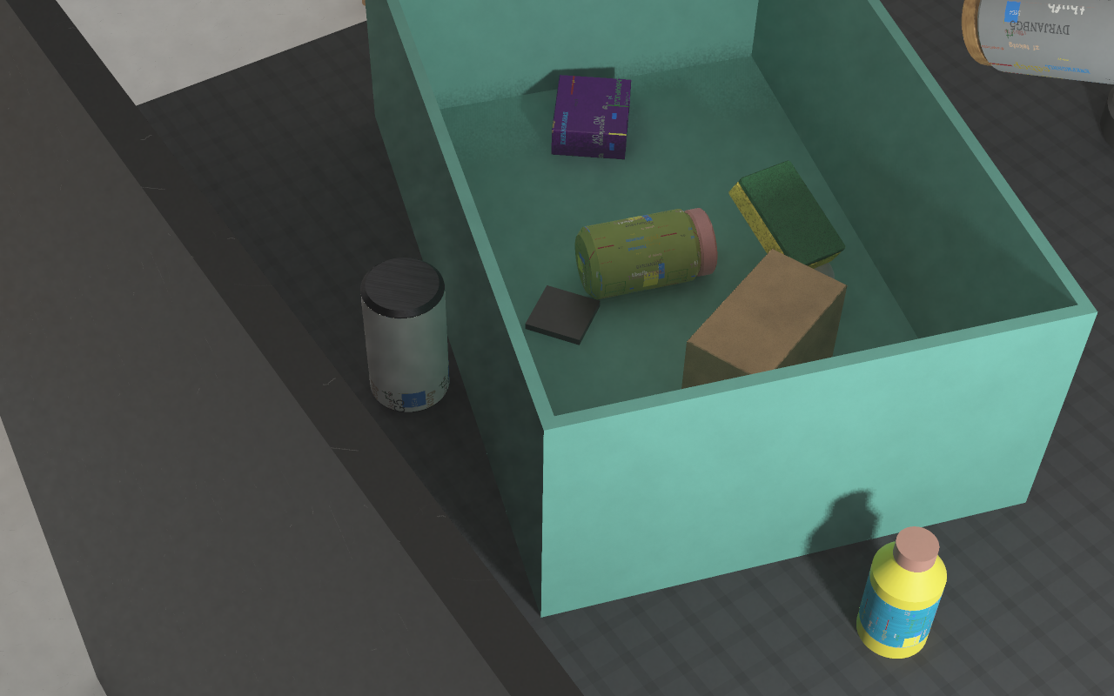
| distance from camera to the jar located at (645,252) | 1.4 m |
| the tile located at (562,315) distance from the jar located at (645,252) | 0.1 m |
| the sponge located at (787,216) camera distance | 1.4 m |
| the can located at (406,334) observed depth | 1.3 m |
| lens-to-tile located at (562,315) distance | 1.4 m |
